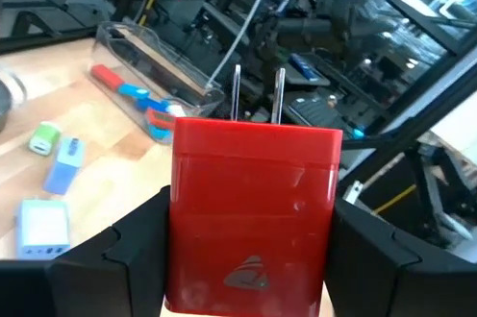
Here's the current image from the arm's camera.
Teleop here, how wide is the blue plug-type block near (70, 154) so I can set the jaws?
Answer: 0.027 metres
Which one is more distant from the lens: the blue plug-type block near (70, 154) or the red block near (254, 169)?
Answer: That would be the blue plug-type block.
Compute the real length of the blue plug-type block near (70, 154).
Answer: Approximately 0.074 metres.
